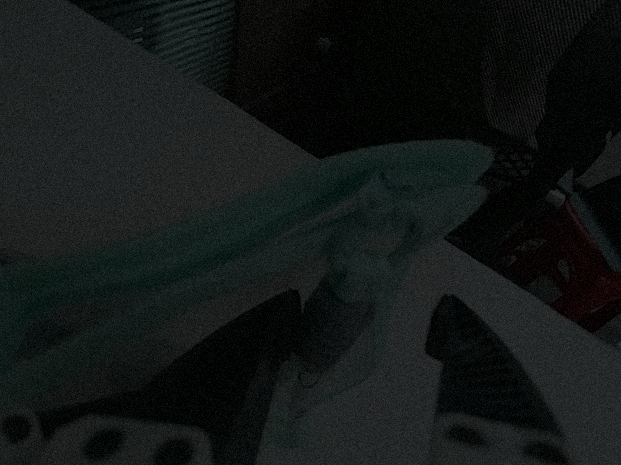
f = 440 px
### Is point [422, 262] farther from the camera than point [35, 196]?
Yes

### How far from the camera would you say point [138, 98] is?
41.2 cm

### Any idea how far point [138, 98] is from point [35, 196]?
14.3 cm

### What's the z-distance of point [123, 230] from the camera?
32.2 cm

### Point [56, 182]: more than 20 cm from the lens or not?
Yes

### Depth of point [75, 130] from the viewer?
36.6 cm

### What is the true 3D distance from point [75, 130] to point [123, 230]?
11.1 cm

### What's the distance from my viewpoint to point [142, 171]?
36.1 cm

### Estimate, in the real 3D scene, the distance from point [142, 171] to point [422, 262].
25.4 cm

